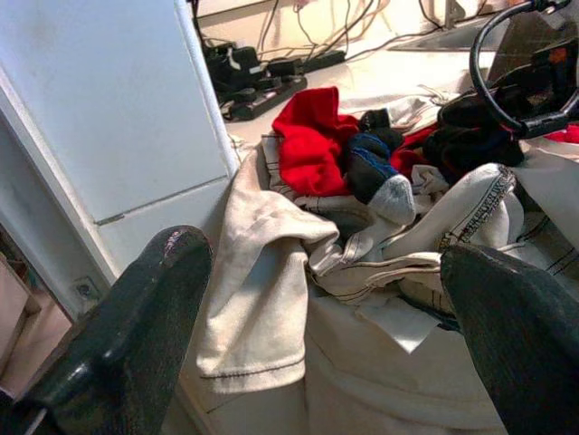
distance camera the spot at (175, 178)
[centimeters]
Roughly 31.9 centimeters.
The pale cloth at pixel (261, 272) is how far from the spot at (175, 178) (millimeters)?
The distance is about 122 millimeters.
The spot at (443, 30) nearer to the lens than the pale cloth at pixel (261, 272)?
no
